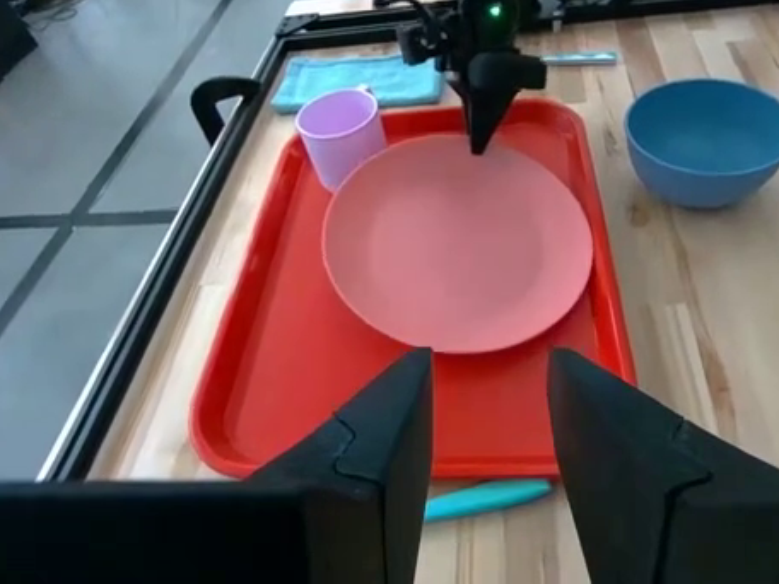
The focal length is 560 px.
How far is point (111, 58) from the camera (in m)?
2.933
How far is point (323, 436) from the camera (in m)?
0.069
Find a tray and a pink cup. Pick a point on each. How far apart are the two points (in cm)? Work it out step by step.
Tray: at (298, 354), depth ≈ 49.0 cm
Pink cup: at (339, 125), depth ≈ 62.4 cm
Gap across the image ≈ 24.1 cm
Depth gap = 62.4 − 49.0 = 13.4 cm
Distance = √(gap across the image² + depth gap²) = √(24.1² + 13.4²) = 27.6 cm
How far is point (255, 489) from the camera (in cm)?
3.5
